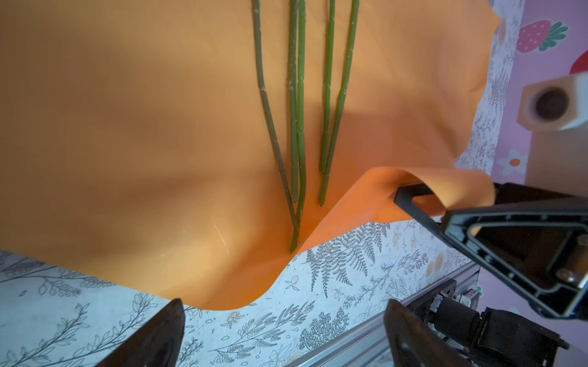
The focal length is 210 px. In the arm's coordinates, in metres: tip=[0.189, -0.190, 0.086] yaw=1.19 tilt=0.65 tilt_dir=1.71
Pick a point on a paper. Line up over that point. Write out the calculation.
Paper: pixel (127, 127)
Going straight down, the gripper lands at: (228, 248)
Error right in the picture ≈ -0.054 m
Error up in the picture ≈ 0.080 m
Picture right, in the arm's axes = (cos(yaw), sin(yaw)) = (cos(1.19), sin(1.19)) = (0.372, 0.928)
Picture up, in the arm's axes = (-sin(yaw), cos(yaw)) = (-0.928, 0.372)
Move = error right × picture right + error up × picture up = -0.054 × (0.372, 0.928) + 0.080 × (-0.928, 0.372) = (-0.094, -0.020) m
New position = tip + move = (0.189, -0.190) + (-0.094, -0.020) = (0.095, -0.210) m
Length of the move = √((-0.094)² + (-0.020)²) = 0.096 m
Already lined up (within 0.02 m)? 0.096 ≥ 0.02, so no
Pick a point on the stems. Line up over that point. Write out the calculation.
Stems: pixel (297, 127)
Going straight down, the gripper lands at: (228, 248)
Error right in the picture ≈ 0.063 m
Error up in the picture ≈ 0.088 m
Picture right, in the arm's axes = (cos(yaw), sin(yaw)) = (cos(1.19), sin(1.19)) = (0.372, 0.928)
Picture up, in the arm's axes = (-sin(yaw), cos(yaw)) = (-0.928, 0.372)
Move = error right × picture right + error up × picture up = 0.063 × (0.372, 0.928) + 0.088 × (-0.928, 0.372) = (-0.058, 0.091) m
New position = tip + move = (0.189, -0.190) + (-0.058, 0.091) = (0.131, -0.099) m
Length of the move = √((-0.058)² + 0.091²) = 0.108 m
Already lined up (within 0.02 m)? 0.108 ≥ 0.02, so no
